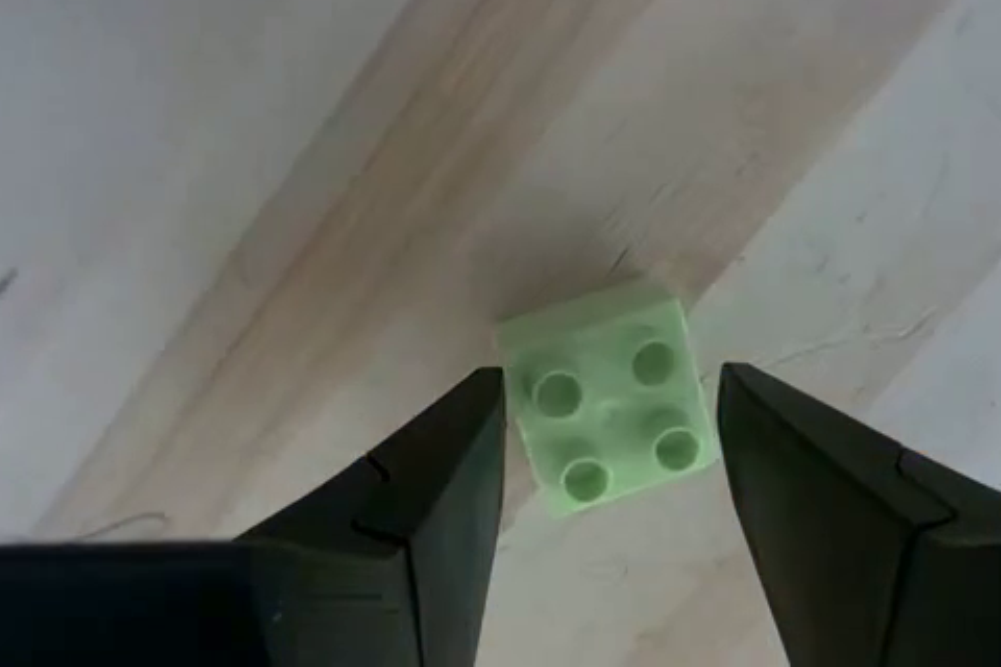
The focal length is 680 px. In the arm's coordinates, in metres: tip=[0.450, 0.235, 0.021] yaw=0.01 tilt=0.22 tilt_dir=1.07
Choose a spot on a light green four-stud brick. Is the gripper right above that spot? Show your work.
Light green four-stud brick: pixel (607, 424)
Spot straight below the gripper: (624, 399)
Gap right in the image ≈ -0.003 m
Gap up in the image ≈ -0.004 m
Image right, in the arm's axes = (cos(yaw), sin(yaw)) = (cos(0.01), sin(0.01)) = (1.000, 0.010)
Image up, in the arm's axes = (-sin(yaw), cos(yaw)) = (-0.010, 1.000)
Move = gap right · image right + gap up · image up = -0.003 · (1.000, 0.010) + (-0.004) · (-0.010, 1.000) = (-0.003, -0.004) m
Target = tip + move = (0.450, 0.235) + (-0.003, -0.004) = (0.447, 0.231) m
Length of the move = √((-0.003)² + (-0.004)²) = 0.005 m
Lined up (within 0.02 m)? 0.005 < 0.02, so yes
